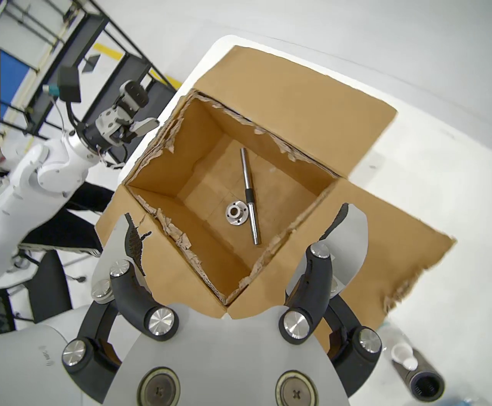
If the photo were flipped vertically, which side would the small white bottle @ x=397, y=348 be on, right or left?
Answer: right
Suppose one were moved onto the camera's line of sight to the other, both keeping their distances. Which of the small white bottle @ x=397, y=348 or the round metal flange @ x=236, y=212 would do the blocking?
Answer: the small white bottle
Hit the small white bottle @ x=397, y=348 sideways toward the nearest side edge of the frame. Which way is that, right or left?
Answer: right
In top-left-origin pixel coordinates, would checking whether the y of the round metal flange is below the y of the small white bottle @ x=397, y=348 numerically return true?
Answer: yes
